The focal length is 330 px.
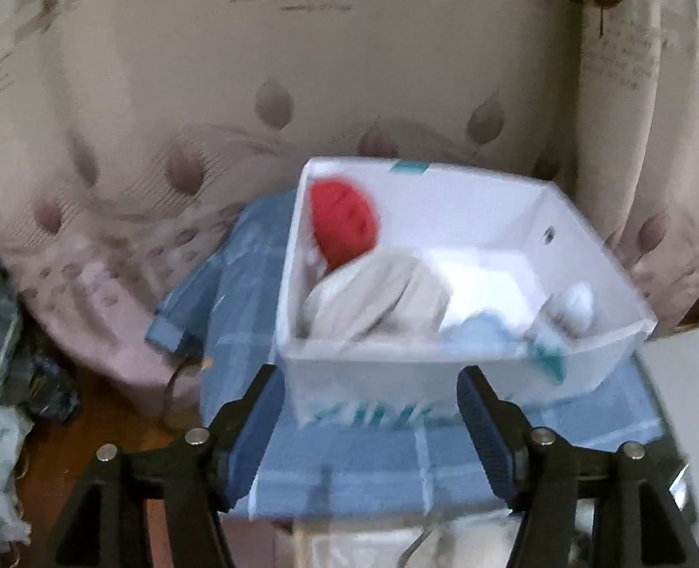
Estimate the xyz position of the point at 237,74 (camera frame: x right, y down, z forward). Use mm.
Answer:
(-151, -272, 355)

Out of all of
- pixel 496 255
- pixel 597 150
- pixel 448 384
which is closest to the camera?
pixel 448 384

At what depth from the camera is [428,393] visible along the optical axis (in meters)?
0.215

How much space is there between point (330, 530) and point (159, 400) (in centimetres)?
50.8

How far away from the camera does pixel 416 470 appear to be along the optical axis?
0.222 m

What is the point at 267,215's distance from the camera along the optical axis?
0.439m

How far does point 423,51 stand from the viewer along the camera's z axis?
338 millimetres

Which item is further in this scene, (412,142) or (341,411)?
(412,142)

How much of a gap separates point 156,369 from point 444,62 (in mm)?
674

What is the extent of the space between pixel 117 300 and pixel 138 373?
14.1 cm

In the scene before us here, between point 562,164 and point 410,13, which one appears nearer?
point 410,13

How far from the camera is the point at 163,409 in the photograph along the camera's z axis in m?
0.570

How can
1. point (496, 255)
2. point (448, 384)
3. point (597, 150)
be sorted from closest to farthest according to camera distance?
point (448, 384) < point (597, 150) < point (496, 255)

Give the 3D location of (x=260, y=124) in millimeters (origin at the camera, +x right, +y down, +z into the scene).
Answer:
(-130, -225, 422)

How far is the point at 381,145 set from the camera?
0.448 meters

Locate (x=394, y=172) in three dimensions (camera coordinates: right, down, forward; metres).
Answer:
(0.048, -0.120, 0.343)

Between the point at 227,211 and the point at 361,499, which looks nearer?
the point at 361,499

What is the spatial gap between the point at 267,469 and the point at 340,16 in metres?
0.474

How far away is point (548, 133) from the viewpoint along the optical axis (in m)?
0.406

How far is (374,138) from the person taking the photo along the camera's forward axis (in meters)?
0.440

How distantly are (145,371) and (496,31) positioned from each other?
2.556 ft

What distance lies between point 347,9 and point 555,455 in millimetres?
444

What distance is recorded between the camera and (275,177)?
1.631 ft
